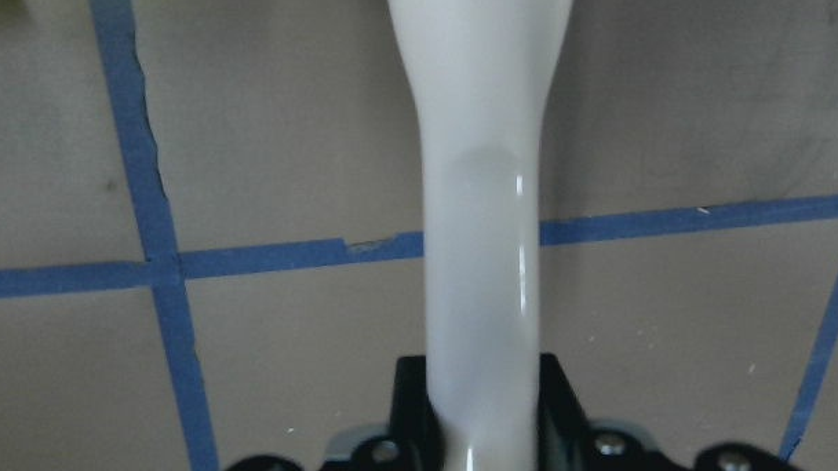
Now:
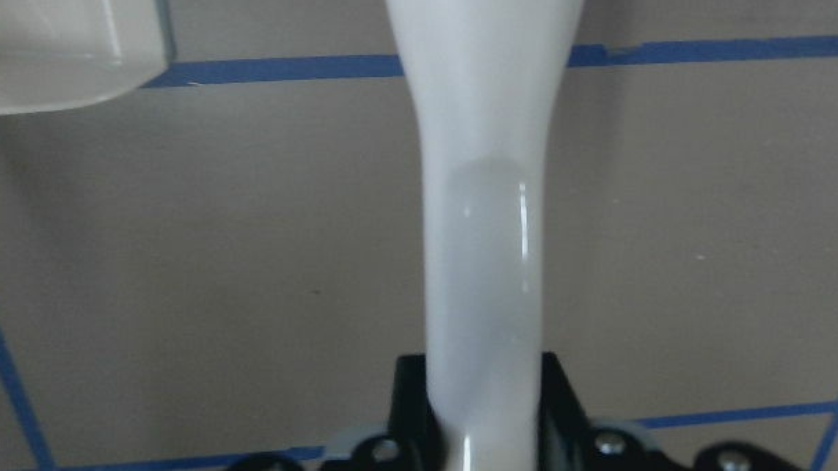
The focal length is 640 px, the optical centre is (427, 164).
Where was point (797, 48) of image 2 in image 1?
[622, 225]
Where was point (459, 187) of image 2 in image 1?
moved
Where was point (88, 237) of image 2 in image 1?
out of view
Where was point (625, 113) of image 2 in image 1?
[400, 313]
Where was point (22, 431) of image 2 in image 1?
out of view
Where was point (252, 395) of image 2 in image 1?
out of view
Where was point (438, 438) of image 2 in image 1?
moved
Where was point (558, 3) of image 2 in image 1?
moved
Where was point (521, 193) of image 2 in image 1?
moved
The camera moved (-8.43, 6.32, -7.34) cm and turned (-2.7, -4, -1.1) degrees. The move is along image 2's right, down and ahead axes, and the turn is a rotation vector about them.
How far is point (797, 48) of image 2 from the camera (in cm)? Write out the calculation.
Same point in image 1: (622, 225)
Lens distortion: small
With the camera's turn undone = (622, 225) rotated by (2.7, 4, 1.1) degrees = (670, 200)
Parallax in y = 200 − 48 = 152 px
Pixels from centre = 200 − 164 = 36 px
Depth = (focal length × move down − pixels from centre × move ahead) ÷ parallax = (640 × 6.32 − 36 × (-7.34)) ÷ 152 = (4044.8 − (-264.24)) ÷ 152 = 4309.04 ÷ 152 = 28.3 cm
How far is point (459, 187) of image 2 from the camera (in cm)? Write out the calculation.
Same point in image 1: it moved, so can't triangulate
Estimated depth ≈ 12.5 cm
